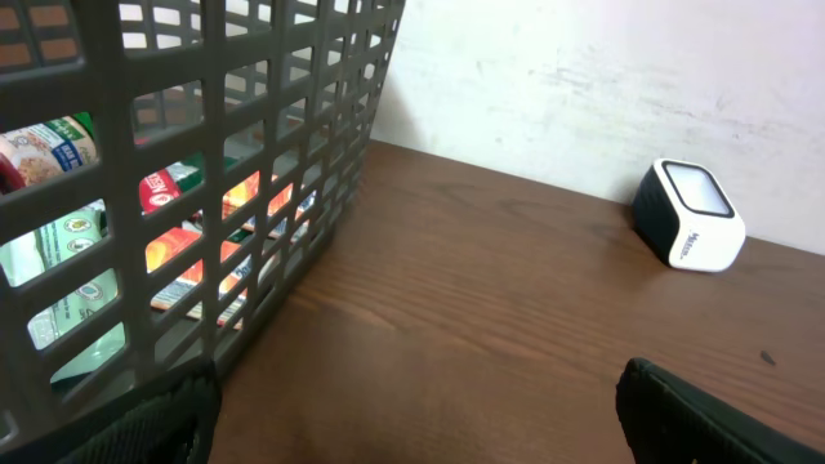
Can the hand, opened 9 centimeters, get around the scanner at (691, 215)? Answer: No.
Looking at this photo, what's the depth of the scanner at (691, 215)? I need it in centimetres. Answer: 44.6 centimeters.
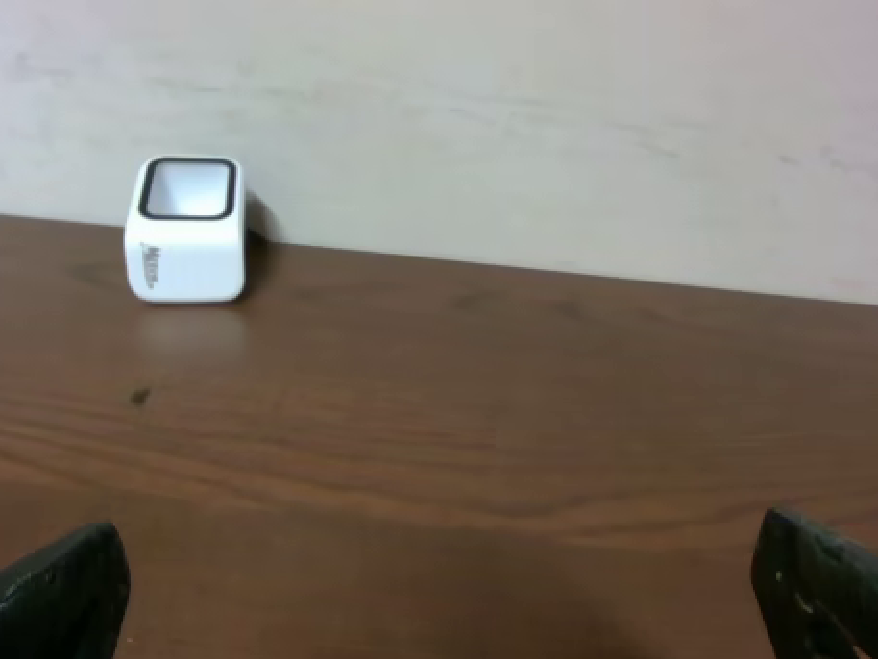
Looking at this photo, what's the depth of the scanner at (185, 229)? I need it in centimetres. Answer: 46.1 centimeters.
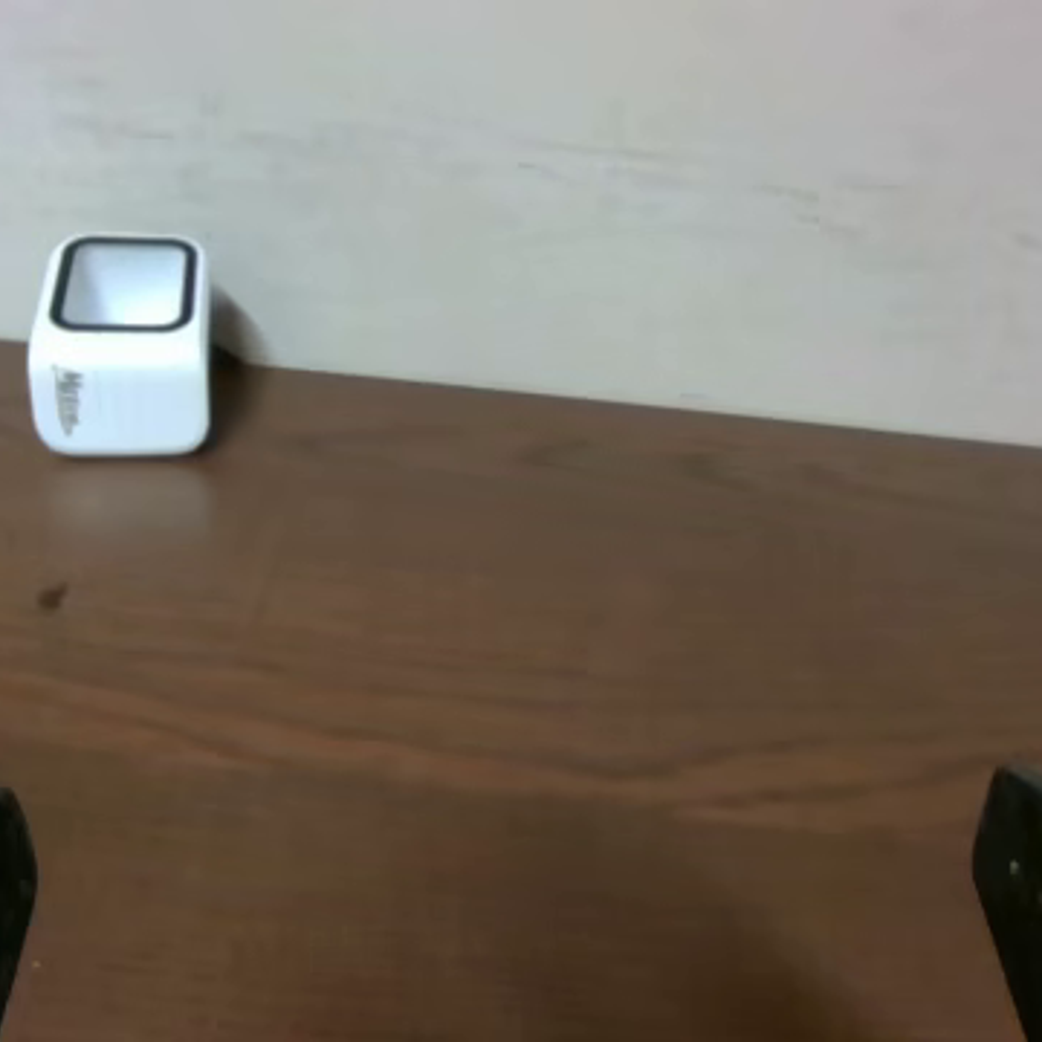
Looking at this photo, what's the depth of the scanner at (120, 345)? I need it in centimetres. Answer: 46.1 centimeters.
